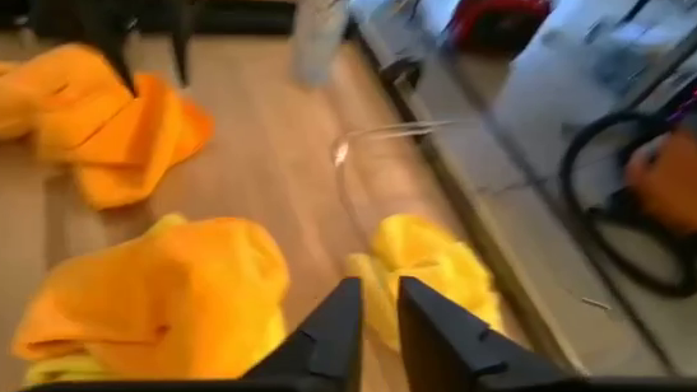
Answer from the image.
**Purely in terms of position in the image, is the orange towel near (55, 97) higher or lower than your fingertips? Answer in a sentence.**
In the image, the orange towel near (55, 97) appears higher than the fingertips.

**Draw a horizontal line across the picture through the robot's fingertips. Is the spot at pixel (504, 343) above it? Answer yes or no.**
No.

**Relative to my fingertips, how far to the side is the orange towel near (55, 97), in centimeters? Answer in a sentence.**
I need to move sideways to line up with the orange towel near (55, 97), and the move is 26.2 cm left.

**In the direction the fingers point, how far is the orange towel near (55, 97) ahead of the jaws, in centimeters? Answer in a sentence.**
Looking down the gripper's axis, the fingertips are behind the orange towel near (55, 97) by 27.3 cm.

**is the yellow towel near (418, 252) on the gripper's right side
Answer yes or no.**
Yes

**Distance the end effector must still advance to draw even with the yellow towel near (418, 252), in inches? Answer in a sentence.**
Moving straight along its axis, the tool tip reaches the level of the yellow towel near (418, 252) after 10.7 in.

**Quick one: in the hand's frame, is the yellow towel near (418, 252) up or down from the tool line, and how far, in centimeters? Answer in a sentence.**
For the arm to point straight at the yellow towel near (418, 252), its up/down shift in the gripper's own frame is 11.1 cm down.

